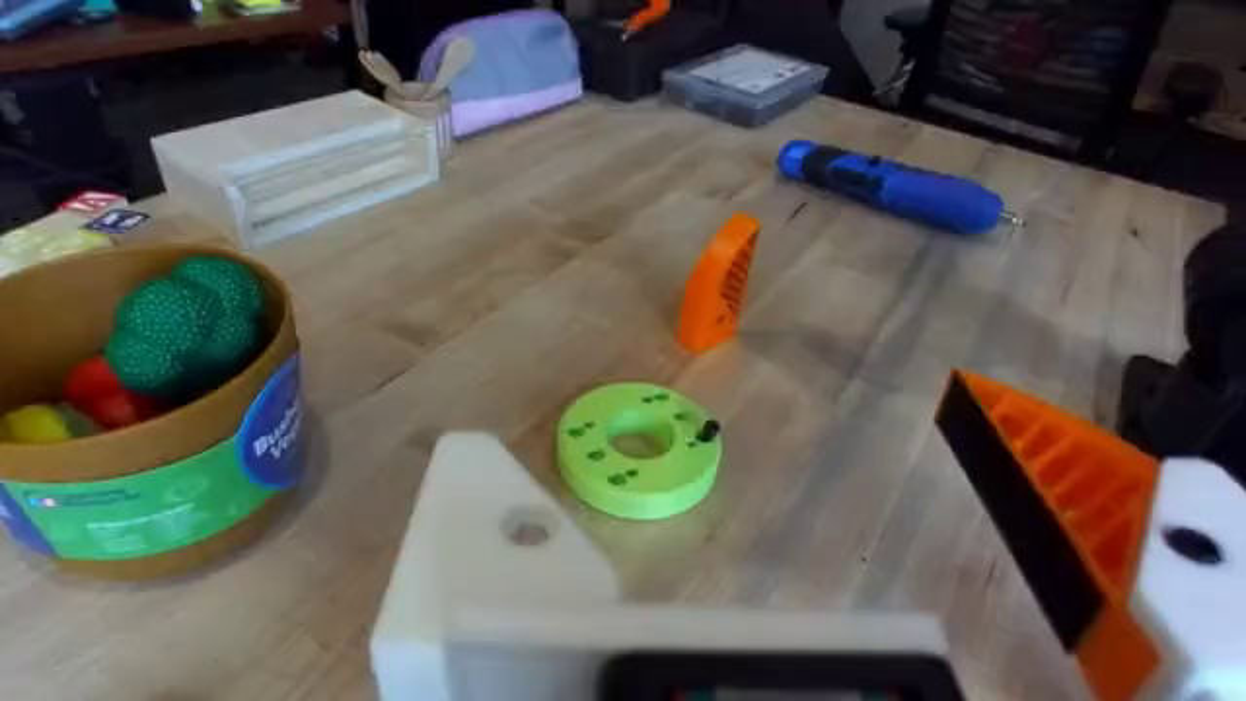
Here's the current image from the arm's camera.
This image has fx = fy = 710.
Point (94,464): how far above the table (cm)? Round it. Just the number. 9
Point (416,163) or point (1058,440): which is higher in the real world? point (1058,440)
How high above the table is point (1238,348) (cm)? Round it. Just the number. 10
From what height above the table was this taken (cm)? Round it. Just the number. 29
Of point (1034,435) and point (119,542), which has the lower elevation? point (119,542)
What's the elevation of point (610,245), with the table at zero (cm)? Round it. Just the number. 0
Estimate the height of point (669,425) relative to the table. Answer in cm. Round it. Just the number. 2
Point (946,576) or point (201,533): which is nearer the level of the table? point (946,576)
